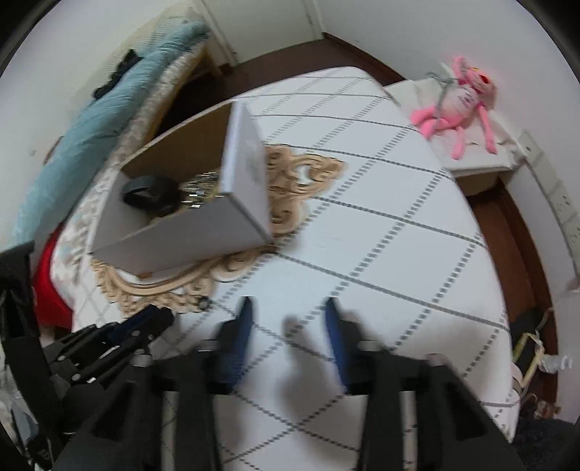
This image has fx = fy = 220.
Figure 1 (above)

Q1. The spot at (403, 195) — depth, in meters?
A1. Estimated at 0.162 metres.

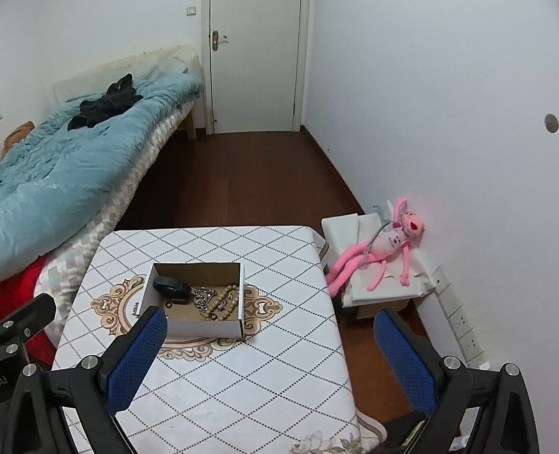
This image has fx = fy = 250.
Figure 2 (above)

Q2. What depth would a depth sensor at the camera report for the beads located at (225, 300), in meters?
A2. Close to 0.457 metres.

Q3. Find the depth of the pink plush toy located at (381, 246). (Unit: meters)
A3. It's 0.882 metres away.

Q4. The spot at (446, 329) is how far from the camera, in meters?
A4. Close to 0.669 metres.

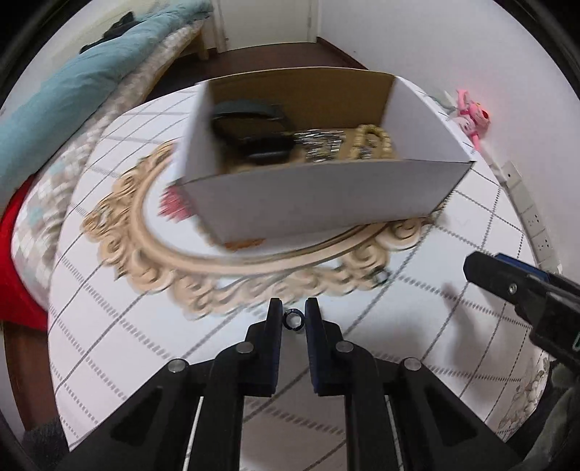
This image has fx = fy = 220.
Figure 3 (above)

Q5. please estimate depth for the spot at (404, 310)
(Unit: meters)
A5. Estimated at 0.135 metres.

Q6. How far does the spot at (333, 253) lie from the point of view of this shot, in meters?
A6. About 0.152 metres.

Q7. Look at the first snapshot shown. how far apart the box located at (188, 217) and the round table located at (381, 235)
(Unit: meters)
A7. Just about 0.135 metres.

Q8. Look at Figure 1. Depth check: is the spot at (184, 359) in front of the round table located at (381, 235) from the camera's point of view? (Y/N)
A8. Y

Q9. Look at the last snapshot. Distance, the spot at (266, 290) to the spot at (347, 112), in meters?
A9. Best guess: 0.181 metres.

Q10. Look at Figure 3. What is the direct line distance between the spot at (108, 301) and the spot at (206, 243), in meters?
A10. Estimated: 0.103 metres.

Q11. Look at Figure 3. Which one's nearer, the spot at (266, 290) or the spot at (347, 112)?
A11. Pretty sure it's the spot at (266, 290).

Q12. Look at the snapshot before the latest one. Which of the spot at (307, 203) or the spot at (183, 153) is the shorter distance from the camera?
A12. That's the spot at (307, 203).

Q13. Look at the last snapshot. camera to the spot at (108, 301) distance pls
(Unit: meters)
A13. The spot at (108, 301) sits about 0.133 metres away.

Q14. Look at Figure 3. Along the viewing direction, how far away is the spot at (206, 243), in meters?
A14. Looks like 0.154 metres.

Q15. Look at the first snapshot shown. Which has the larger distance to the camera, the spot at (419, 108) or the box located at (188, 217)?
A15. It would be the spot at (419, 108).

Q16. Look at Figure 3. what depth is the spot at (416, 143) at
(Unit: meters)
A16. 0.154 metres from the camera.

